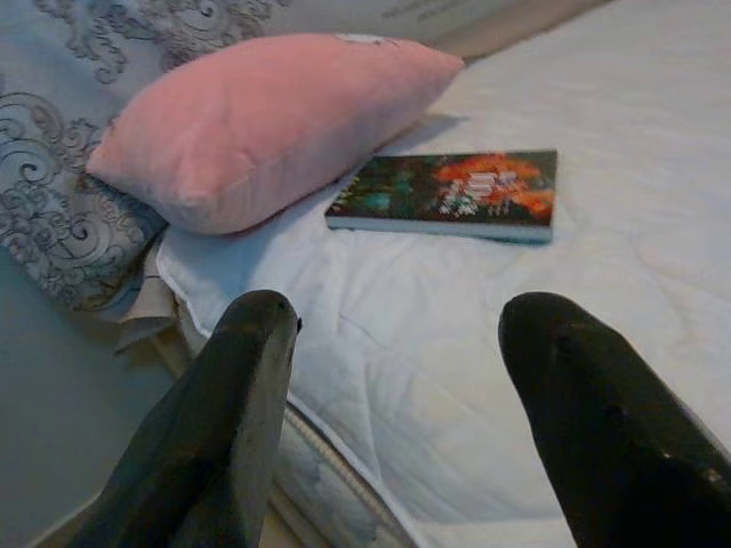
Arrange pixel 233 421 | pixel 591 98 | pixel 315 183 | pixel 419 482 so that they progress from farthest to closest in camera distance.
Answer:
pixel 591 98 → pixel 315 183 → pixel 419 482 → pixel 233 421

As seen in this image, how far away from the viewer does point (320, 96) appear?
0.455m

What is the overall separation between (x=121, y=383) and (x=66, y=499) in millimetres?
222

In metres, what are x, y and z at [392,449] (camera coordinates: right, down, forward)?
(0.017, 0.109, 0.286)

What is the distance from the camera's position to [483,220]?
37.5cm

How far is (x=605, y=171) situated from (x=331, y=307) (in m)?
0.277

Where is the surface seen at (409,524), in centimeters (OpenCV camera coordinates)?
(2.6, 14.7, 27.0)

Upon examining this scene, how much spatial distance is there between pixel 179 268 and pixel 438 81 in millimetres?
357

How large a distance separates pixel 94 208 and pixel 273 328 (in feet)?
1.763

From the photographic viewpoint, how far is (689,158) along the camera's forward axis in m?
0.409

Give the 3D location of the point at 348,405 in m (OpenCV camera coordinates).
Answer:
(-0.011, 0.091, 0.318)

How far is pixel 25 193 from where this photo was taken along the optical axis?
1.633ft

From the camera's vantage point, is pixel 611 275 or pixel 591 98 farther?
pixel 591 98

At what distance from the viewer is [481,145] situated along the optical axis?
0.517 metres

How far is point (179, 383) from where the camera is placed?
70 mm

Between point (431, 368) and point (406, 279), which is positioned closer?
point (431, 368)

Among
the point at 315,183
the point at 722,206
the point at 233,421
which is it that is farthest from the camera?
the point at 315,183

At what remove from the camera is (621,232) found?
1.129 feet

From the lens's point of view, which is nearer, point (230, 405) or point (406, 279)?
point (230, 405)

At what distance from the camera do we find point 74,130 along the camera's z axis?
529 millimetres

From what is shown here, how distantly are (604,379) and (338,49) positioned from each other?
1.663ft

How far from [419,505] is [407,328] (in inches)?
4.36

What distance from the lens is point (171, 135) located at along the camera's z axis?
40.1 centimetres
